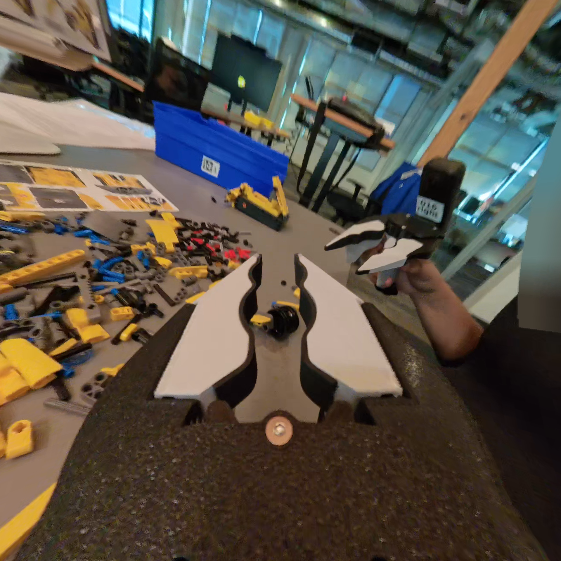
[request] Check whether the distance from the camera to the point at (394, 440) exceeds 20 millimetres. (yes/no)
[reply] Yes.
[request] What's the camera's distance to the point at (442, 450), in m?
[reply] Looks like 0.052 metres.
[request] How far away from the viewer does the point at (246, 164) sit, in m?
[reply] The camera is 0.515 metres from the point at (246, 164).
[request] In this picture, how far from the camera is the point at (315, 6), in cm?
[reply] Looks like 476.3 centimetres.
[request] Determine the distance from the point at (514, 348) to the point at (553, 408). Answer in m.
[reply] roughly 0.069 metres
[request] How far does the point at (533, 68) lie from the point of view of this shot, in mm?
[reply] 2664 millimetres.
